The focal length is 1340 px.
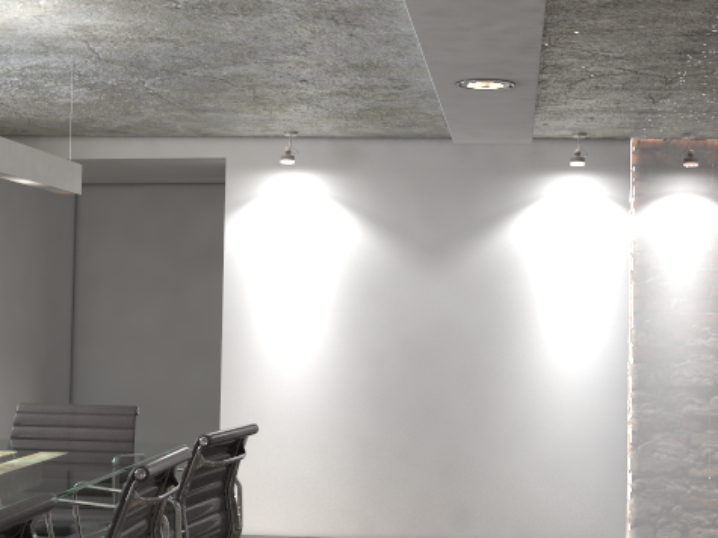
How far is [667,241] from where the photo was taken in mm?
5297

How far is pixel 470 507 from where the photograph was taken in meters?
7.09

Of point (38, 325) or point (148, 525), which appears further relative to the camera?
point (38, 325)

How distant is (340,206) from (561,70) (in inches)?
91.3

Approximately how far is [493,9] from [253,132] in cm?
370

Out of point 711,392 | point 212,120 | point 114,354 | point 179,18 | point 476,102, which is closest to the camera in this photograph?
point 711,392

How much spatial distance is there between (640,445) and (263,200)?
2.41 metres

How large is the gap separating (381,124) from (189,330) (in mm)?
2565

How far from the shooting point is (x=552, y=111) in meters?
6.17

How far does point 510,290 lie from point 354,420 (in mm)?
1084

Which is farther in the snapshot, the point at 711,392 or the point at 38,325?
the point at 38,325

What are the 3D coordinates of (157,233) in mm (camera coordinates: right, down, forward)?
(-1304, -231, 8744)

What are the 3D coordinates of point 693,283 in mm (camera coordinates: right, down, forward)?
(1132, 48, 4512)

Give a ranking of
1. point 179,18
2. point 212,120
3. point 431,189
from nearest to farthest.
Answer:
point 179,18 → point 212,120 → point 431,189

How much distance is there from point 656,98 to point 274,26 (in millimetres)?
2035

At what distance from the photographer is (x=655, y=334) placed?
5.71m

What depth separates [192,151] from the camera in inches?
289

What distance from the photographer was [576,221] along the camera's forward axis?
7.08 meters

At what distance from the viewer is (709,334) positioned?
411 cm

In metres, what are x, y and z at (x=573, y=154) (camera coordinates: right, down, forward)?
(1.14, -0.61, 7.10)

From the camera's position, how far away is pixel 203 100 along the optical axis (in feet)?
19.9

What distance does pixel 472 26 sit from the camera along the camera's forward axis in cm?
375

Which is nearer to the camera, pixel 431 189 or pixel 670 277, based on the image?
pixel 670 277
